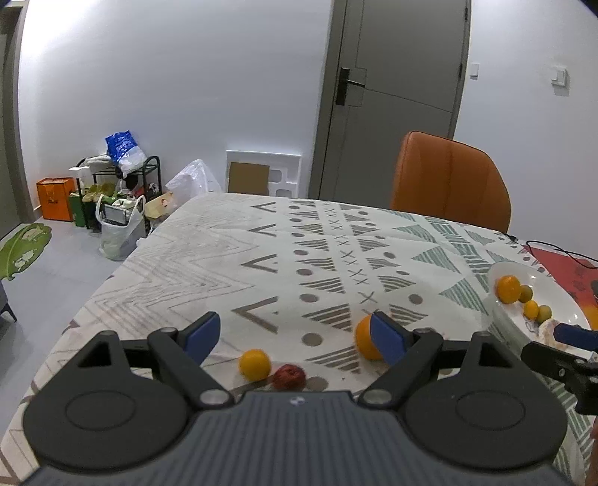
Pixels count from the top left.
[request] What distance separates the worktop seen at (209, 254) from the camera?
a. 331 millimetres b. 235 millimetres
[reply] a
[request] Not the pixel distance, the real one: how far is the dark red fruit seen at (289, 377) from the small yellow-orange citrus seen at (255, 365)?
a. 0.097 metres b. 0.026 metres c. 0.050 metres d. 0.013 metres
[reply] b
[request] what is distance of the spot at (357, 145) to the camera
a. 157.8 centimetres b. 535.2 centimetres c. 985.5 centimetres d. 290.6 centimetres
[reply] a
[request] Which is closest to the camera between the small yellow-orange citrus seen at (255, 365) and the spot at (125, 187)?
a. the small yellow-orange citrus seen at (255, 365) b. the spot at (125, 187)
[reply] a
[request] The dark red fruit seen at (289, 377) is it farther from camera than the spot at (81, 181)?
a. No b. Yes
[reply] a
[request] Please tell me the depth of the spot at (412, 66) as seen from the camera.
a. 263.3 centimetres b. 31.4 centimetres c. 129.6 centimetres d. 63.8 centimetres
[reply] c
